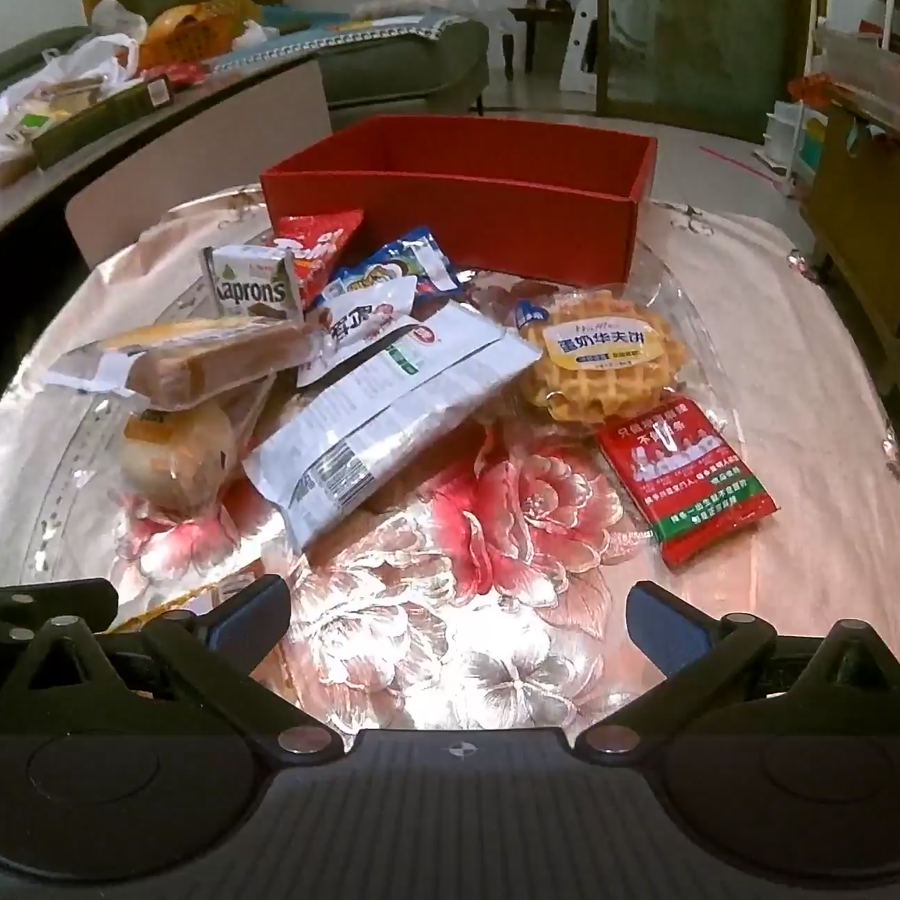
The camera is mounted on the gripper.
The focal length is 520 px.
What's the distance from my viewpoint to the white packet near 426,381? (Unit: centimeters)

About 23.1 centimetres.

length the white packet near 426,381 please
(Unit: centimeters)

Probably 13.4 centimetres.

